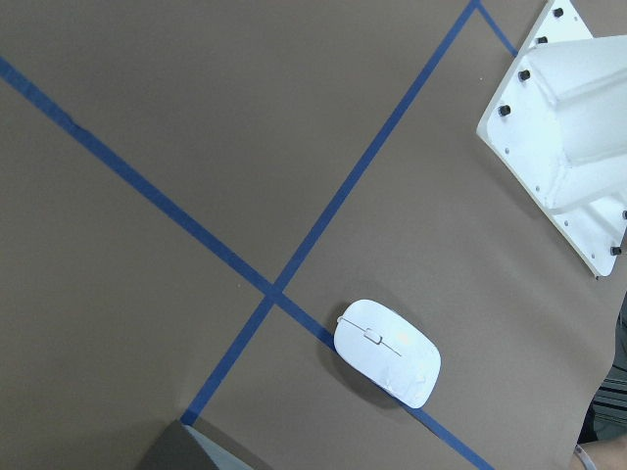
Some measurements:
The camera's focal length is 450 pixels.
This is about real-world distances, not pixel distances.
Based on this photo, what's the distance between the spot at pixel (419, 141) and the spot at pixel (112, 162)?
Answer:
around 10.8 inches
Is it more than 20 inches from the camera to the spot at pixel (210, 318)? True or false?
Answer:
false
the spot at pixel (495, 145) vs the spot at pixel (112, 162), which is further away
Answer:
the spot at pixel (495, 145)
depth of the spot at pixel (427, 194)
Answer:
around 17.2 inches
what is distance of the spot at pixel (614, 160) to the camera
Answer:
around 18.8 inches
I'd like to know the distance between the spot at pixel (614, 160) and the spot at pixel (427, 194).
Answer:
around 8.5 inches
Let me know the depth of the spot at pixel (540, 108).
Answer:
around 19.8 inches
